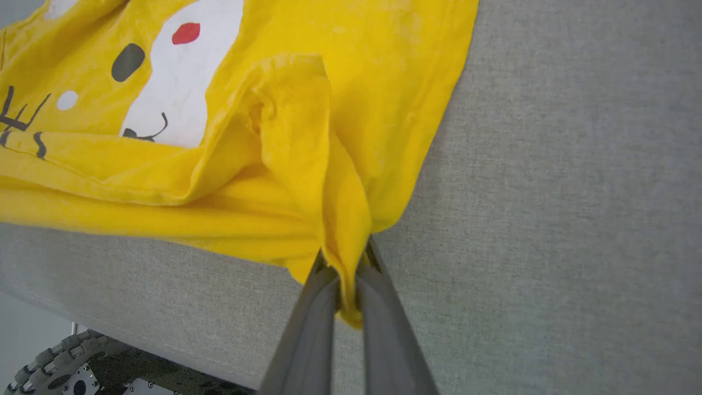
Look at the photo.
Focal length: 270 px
Q1. Find the real distance, not the image one, between the surface at 508,231 and the surface at 78,229. (in centimetres) Just the number.
A1. 23.1

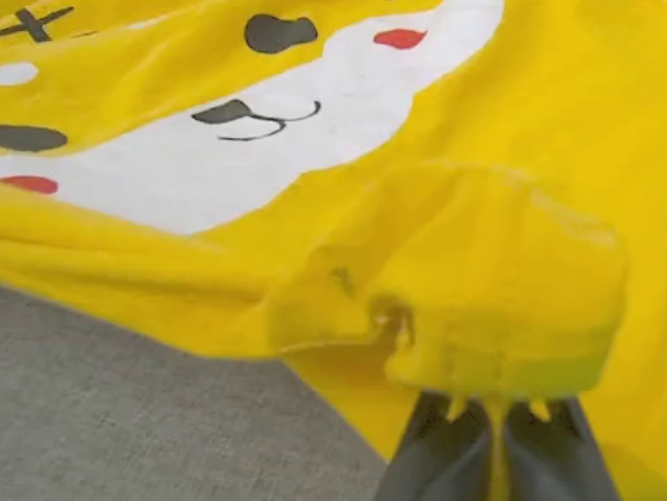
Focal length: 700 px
Q2. Find the real distance, not the image one, between the surface at 529,79 and the surface at 505,124. (in centimetres) Just the number.
A2. 3.4

